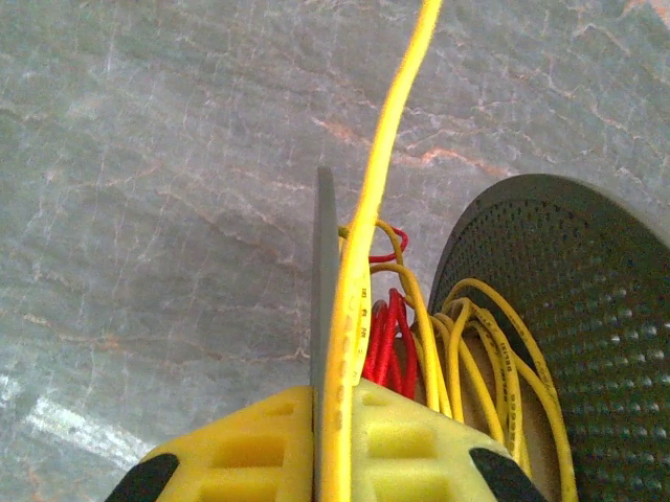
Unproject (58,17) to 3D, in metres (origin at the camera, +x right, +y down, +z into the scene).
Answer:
(-0.160, -0.138, 0.240)

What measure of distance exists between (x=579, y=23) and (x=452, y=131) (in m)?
0.175

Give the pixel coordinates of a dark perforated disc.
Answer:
(555, 315)

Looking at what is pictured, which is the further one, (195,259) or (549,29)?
(549,29)

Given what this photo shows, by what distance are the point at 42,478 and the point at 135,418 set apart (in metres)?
0.060

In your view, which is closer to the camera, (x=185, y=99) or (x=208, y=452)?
(x=208, y=452)

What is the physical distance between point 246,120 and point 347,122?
2.89 inches

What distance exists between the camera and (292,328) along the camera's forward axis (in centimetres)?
29.6

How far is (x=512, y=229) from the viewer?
0.154 m

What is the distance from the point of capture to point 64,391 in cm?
25.0

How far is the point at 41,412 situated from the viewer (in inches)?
9.70

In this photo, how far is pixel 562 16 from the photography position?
1.202ft

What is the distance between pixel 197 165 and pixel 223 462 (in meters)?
0.236

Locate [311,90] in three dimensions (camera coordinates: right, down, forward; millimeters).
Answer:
(-13, -115, 292)

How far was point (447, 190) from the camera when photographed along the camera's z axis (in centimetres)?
33.4

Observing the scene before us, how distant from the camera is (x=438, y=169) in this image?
1.084 ft

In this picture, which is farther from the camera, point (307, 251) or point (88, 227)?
point (307, 251)

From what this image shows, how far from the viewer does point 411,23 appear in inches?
12.46
